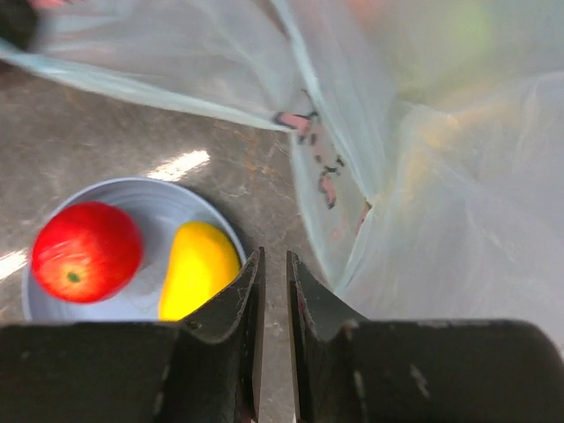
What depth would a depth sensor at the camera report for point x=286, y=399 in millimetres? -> The depth at point x=286, y=399 is 319 millimeters.
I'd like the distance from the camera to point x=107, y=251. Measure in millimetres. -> Along the camera's viewing axis, point x=107, y=251 is 248 millimeters out.
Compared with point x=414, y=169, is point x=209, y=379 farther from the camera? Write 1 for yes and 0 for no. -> 0
